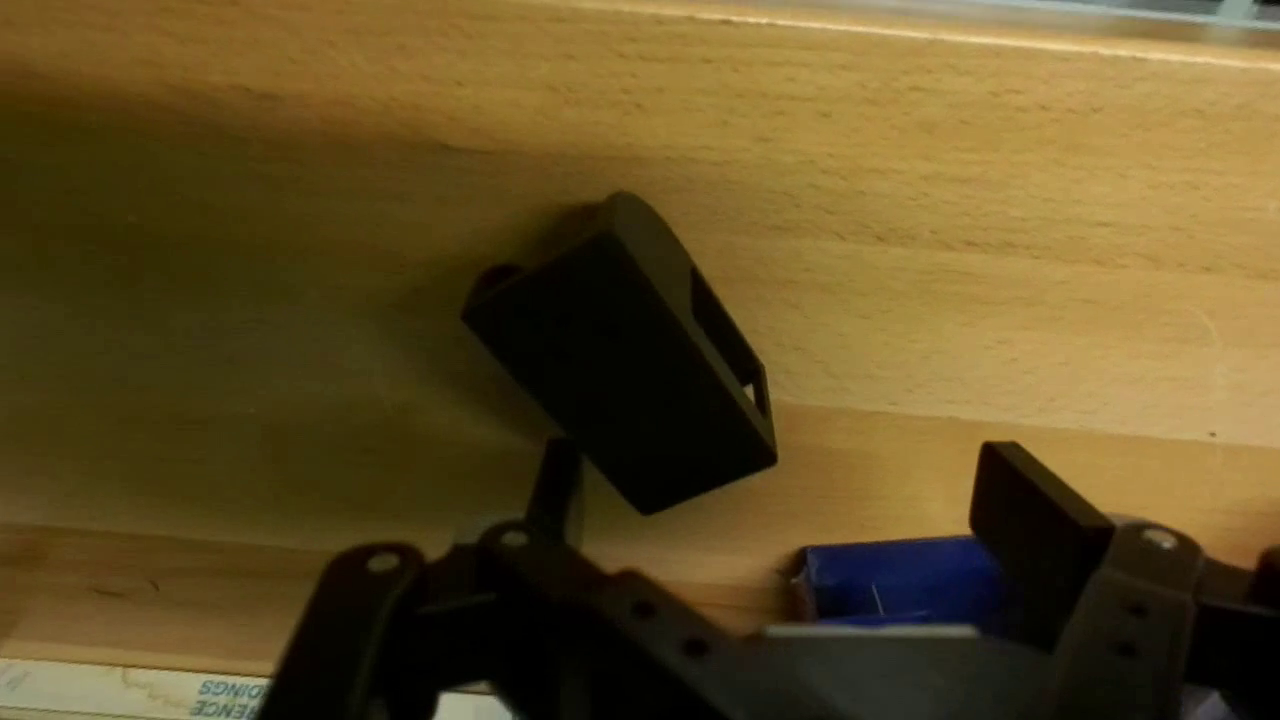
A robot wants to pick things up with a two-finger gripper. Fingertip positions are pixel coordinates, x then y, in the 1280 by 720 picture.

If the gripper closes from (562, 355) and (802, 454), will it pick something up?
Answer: No

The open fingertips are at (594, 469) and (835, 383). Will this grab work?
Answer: Yes

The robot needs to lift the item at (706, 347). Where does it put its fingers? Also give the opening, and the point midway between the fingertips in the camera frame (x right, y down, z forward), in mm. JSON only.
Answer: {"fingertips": [[586, 458], [810, 327]], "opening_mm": 85, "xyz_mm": [14, 10, 225]}

